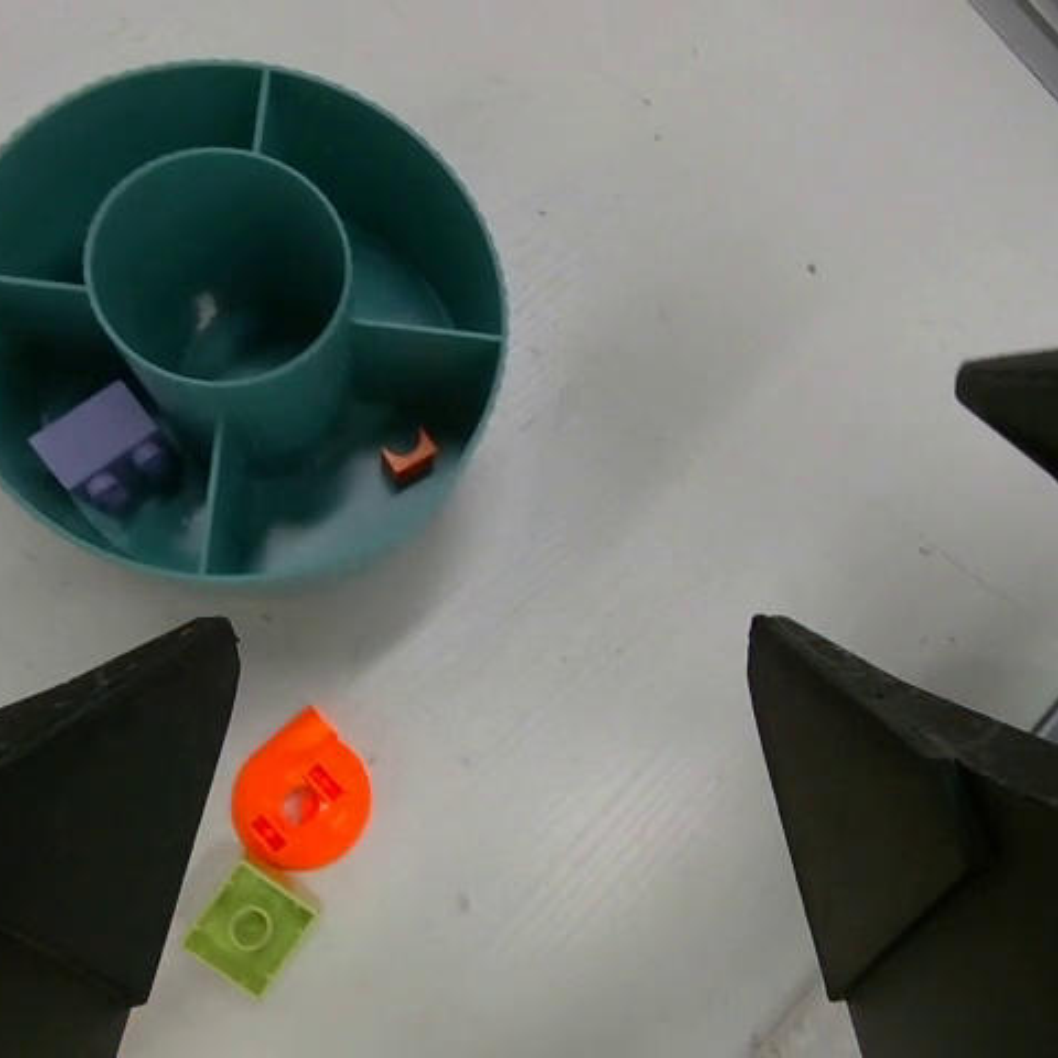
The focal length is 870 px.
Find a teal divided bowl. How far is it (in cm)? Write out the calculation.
Pixel: (461, 228)
Edge pixels: (117, 556), (321, 80)
Apparent size = √((321 − 117)² + (556 − 80)²) = 518 px
True size ≈ 15.9 cm
Depth = focal length × true size ÷ apparent size = 870 × 15.9 ÷ 518 = 26.7 cm
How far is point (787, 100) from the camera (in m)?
0.39
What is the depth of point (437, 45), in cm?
36.0
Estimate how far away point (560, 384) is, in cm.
34.5
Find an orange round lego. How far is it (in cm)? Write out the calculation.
Pixel: (303, 792)
Edge pixels: (248, 849), (356, 751)
Apparent size = √((356 − 248)² + (849 − 751)²) = 146 px
True size ≈ 4.8 cm
Depth = focal length × true size ÷ apparent size = 870 × 4.8 ÷ 146 = 28.6 cm
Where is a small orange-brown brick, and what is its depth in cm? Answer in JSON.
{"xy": [408, 457], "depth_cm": 28.3}
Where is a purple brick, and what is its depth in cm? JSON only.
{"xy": [106, 448], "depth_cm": 25.1}
